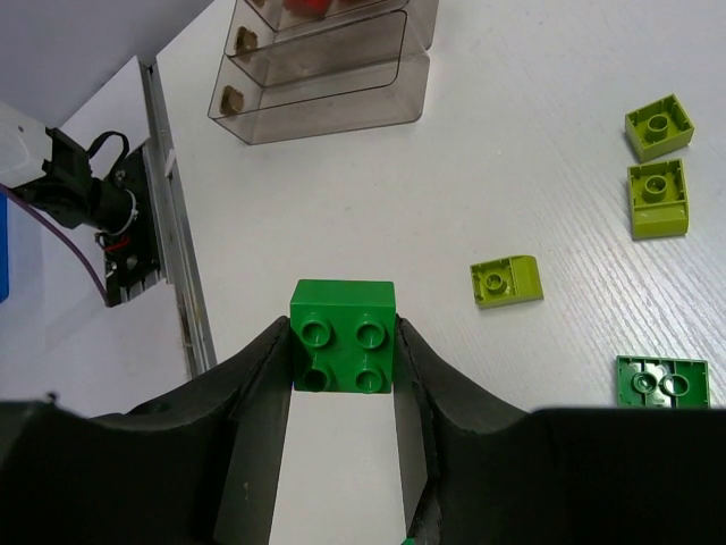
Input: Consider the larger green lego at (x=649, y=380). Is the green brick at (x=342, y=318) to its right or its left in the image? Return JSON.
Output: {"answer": "left"}
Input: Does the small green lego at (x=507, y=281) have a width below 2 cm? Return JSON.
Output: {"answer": false}
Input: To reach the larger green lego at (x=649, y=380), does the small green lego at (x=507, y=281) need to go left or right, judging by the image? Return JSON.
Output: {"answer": "right"}
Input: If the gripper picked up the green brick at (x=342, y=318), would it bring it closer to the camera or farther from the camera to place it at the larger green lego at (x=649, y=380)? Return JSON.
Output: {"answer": "farther"}
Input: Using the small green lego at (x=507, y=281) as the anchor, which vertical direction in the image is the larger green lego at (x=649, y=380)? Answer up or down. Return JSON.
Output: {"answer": "down"}
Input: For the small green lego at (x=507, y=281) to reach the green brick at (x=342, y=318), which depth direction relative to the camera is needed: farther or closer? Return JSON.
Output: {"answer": "closer"}
